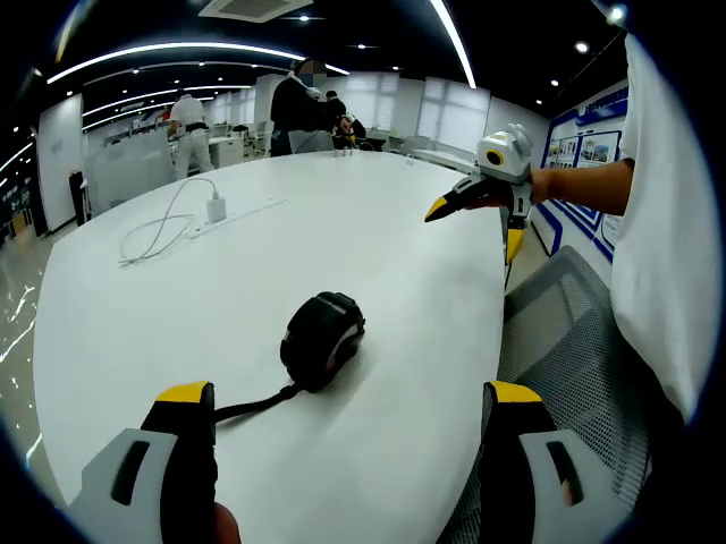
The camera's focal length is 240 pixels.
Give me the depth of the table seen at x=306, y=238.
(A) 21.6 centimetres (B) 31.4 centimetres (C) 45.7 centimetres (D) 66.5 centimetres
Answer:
(C)
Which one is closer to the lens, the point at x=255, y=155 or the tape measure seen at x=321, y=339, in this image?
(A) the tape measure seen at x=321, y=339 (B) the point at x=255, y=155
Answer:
(A)
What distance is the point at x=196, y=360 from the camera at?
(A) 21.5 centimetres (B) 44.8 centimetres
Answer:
(A)
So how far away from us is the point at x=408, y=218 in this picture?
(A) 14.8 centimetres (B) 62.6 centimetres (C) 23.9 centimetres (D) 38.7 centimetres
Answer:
(B)
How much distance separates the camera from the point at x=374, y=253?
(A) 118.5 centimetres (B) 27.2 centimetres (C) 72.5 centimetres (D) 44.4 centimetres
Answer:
(D)
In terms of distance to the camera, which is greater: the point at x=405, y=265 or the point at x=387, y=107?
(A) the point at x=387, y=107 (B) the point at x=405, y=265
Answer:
(A)
